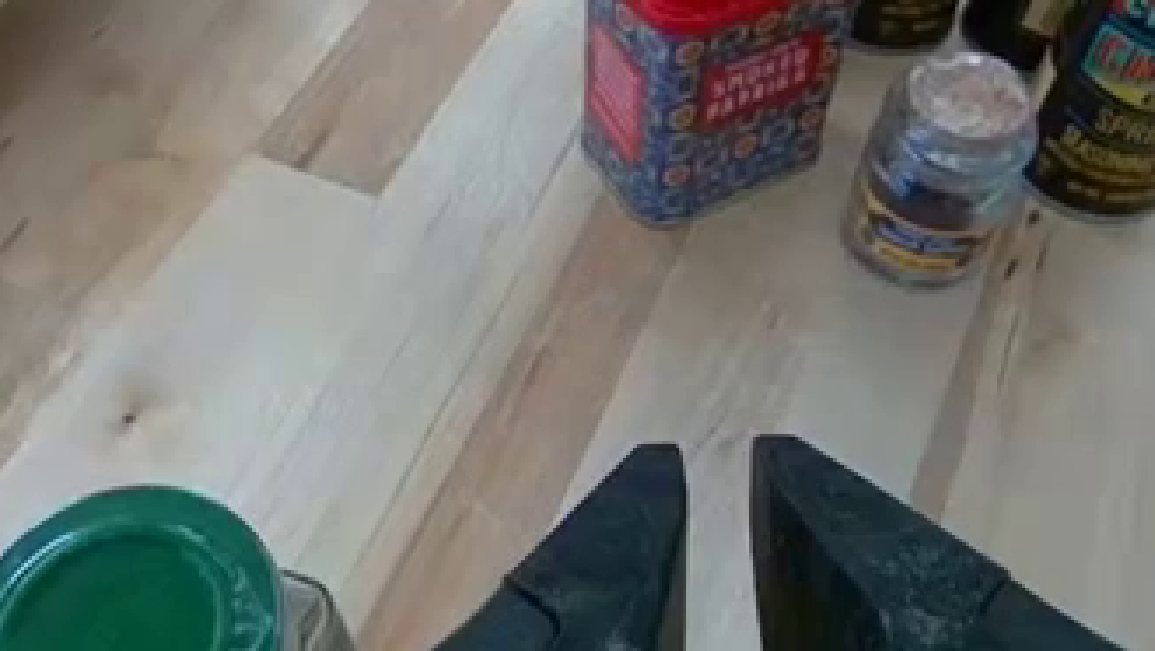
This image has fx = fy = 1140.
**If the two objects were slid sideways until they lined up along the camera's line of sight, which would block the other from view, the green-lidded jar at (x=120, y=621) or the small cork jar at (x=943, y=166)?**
the green-lidded jar

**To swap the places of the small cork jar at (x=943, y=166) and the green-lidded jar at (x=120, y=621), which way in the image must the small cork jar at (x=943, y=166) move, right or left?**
left

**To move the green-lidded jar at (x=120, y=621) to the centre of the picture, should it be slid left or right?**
right

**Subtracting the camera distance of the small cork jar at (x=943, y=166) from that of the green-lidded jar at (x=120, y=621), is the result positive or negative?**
negative

